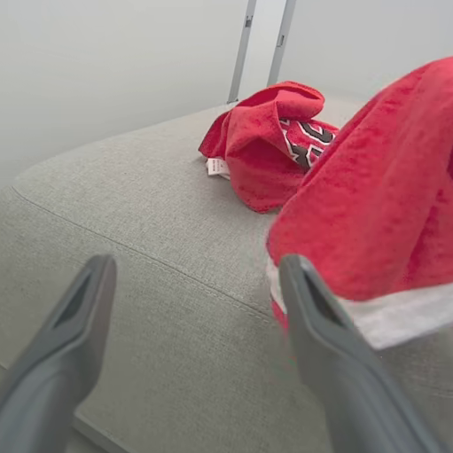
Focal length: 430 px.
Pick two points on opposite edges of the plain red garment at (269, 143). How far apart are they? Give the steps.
Actual span ≈ 12.3 cm
Edge pixels: (229, 178), (323, 98)
Span in the image = sqrt((323 - 229)^2 + (178 - 98)^2) = 123 px
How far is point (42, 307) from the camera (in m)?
0.431
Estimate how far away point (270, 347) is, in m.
0.335
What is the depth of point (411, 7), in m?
1.153
